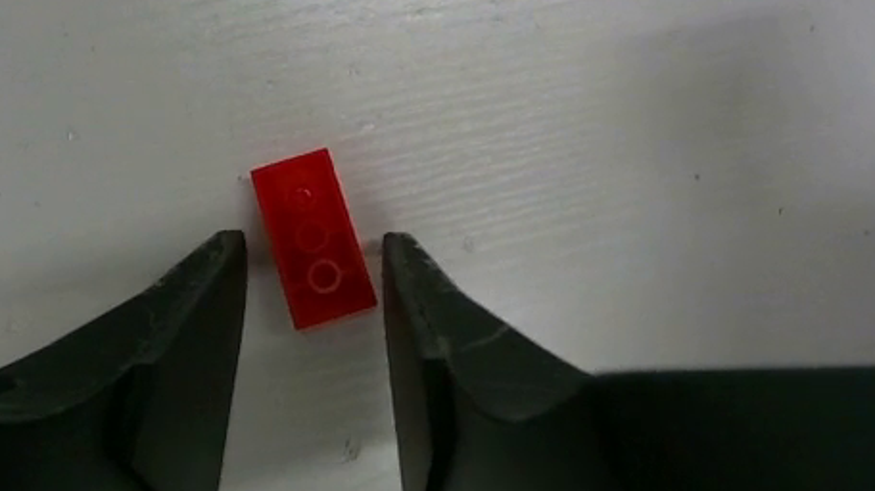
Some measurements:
Prompt: Give me the longest visible dimension of the loose red brick near x=311, y=238. [meters] Round it. Answer in JSON.
Response: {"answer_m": 0.03}

Prompt: Determine whether the loose red brick near x=311, y=238 is narrower than 0.04 metres. Answer in JSON.
Response: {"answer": true}

Prompt: Work out how far the loose red brick near x=311, y=238 is from the camera's viewpoint. [meters] Round it. Answer in JSON.
Response: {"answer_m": 0.15}

